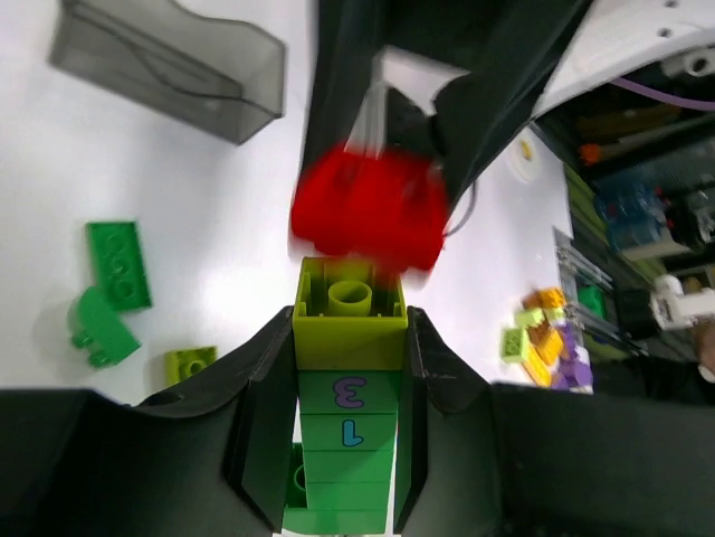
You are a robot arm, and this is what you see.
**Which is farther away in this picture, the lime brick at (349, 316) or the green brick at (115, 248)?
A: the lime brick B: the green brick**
B

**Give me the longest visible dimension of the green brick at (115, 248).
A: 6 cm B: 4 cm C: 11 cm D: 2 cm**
A

